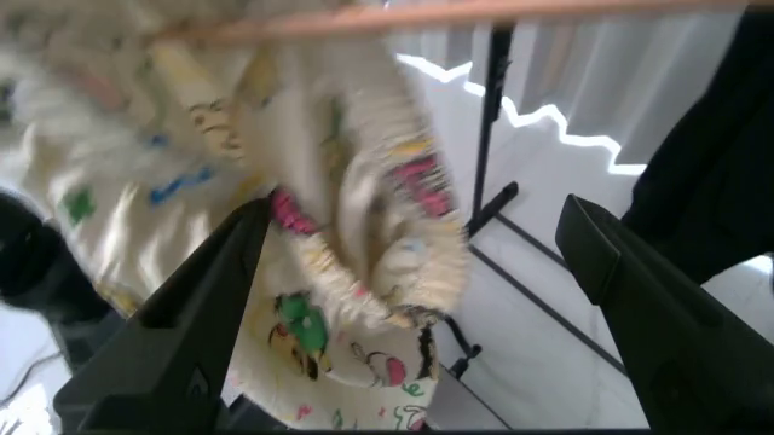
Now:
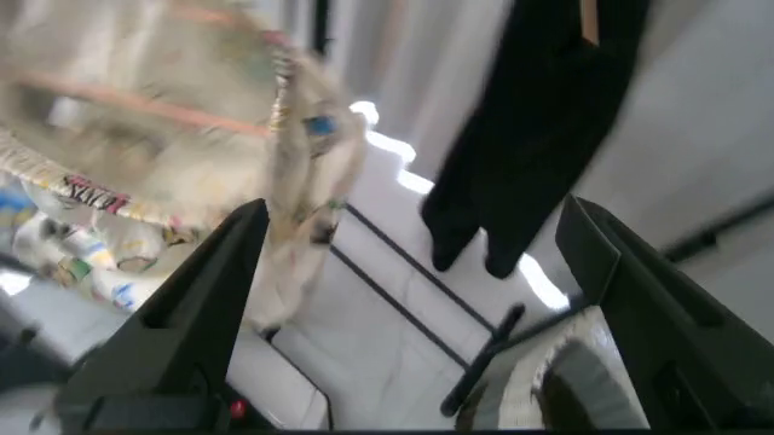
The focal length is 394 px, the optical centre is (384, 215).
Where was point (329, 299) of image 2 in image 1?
[508, 331]
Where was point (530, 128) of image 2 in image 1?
out of view
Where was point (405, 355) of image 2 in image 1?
[605, 399]
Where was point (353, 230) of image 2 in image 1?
[526, 255]
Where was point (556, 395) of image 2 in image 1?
out of view
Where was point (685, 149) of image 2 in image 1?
out of view
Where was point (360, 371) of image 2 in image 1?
[553, 414]
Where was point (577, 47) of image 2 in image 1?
out of view
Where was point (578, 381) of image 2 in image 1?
out of view
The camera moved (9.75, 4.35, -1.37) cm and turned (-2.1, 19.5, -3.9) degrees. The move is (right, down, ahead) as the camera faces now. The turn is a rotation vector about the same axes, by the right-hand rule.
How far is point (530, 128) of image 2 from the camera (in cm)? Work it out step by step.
In image 1: out of view, so can't triangulate
Depth by eye ≈ 50.2 cm
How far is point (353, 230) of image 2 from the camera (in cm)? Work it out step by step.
In image 1: (526, 255)
Lens distortion: small
Corrected for the turn = (526, 255) rotated by (2.1, -19.5, 3.9) degrees = (384, 243)
Parallax in x = 384 - 353 = 31 px
Pixels from centre = 384 - 384 = 0 px
Depth = (focal length · move right - pixels from centre · move ahead) / parallax = (394 · 9.75 - 0 · (-1.37)) / 31 = (3841.5 - 0) / 31 = 3841.5 / 31 = 123.9 cm
